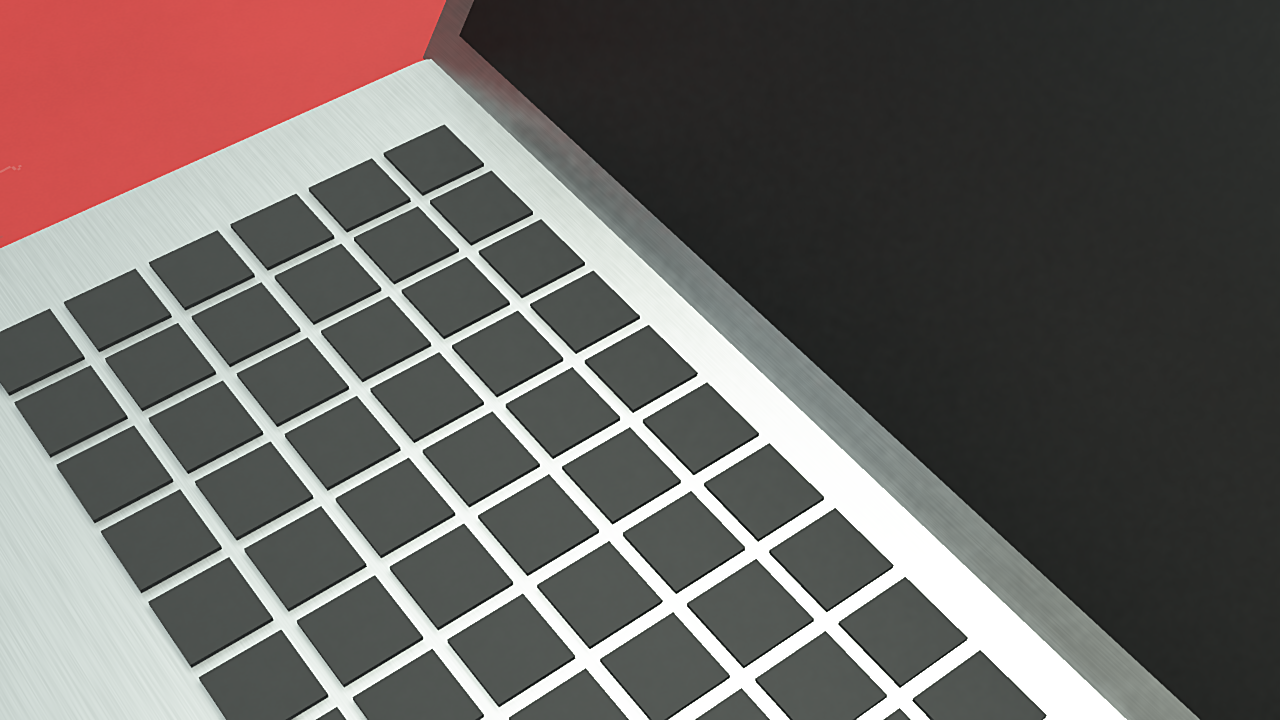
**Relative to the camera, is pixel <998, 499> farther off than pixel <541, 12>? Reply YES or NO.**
NO

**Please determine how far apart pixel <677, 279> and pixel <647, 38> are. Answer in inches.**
2.0 inches

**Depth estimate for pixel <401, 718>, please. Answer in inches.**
11.4 inches

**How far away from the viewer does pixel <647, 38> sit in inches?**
14.1 inches

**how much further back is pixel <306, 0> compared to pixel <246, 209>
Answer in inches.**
2.7 inches

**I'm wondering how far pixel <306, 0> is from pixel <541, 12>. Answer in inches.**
3.5 inches

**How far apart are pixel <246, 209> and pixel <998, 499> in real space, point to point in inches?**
6.8 inches

